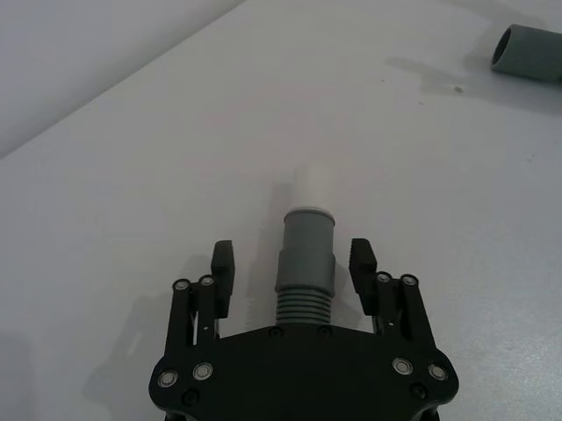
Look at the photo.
Depth reading at the short hose seen at x=306, y=289? Answer in centimeters. Reply in plain English.
Somewhere near 15.3 cm.

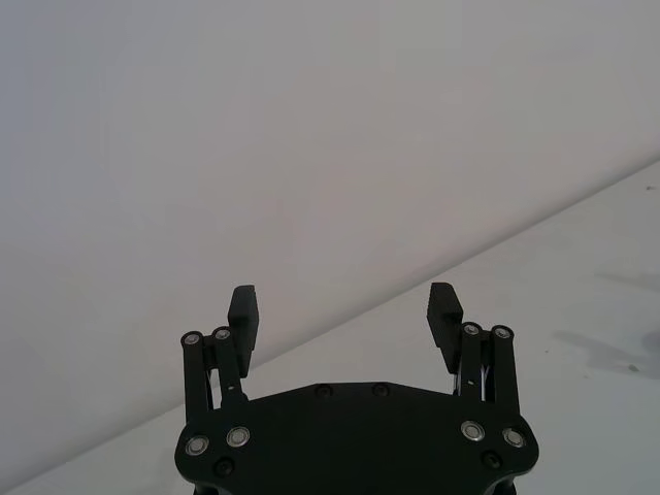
Depth reading at the pale wall seen at x=309, y=125? Answer in centimeters. Reply in plain English.
Somewhere near 38.0 cm.

